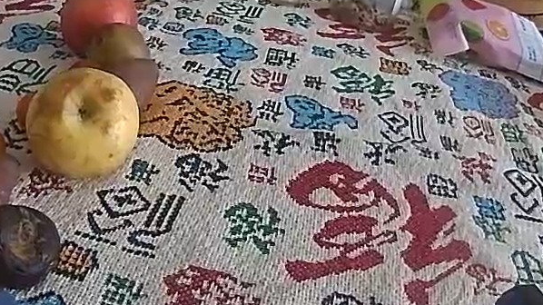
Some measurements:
Could a parallel gripper set to 9.2cm close around the yellow apple at pixel (x=85, y=112)? Write 1 for yes and 0 for no.
1
